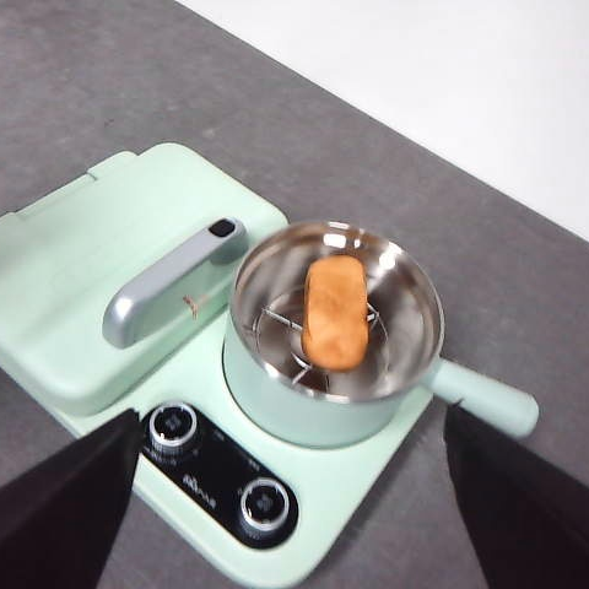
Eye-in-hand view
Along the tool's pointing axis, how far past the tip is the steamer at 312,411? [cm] It's 21.1cm.
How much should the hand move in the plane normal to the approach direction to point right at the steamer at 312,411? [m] Move 0.014m to the right and 0.136m down.
